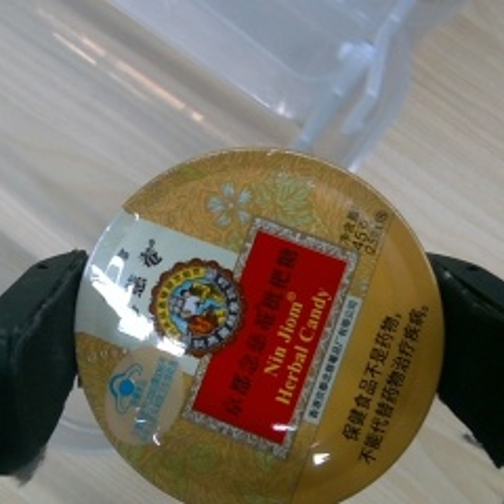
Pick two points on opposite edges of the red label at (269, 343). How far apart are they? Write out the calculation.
True size ≈ 3.4 cm
Edges: (239, 427), (306, 247)
Apparent size = √((306 − 239)² + (427 − 247)²) = 192 px
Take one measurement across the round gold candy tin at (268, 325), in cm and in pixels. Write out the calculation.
True size ≈ 6.7 cm
Edges: (76, 325), (442, 325)
Apparent size = 442 − 76 = 366 px
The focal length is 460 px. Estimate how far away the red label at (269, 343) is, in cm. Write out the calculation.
Distance = focal length × true size ÷ apparent size = 460 × 3.4 ÷ 192 = 8.1 cm
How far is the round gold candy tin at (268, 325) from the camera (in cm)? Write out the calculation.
Distance = focal length × true size ÷ apparent size = 460 × 6.7 ÷ 366 = 8.4 cm
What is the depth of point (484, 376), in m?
0.075
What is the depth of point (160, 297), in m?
0.083
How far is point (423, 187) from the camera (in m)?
0.262
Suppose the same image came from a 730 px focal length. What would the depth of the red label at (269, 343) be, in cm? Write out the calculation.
Distance = focal length × true size ÷ apparent size = 730 × 3.4 ÷ 192 = 12.9 cm
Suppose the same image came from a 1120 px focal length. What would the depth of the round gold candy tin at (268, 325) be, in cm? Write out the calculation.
Distance = focal length × true size ÷ apparent size = 1120 × 6.7 ÷ 366 = 20.5 cm
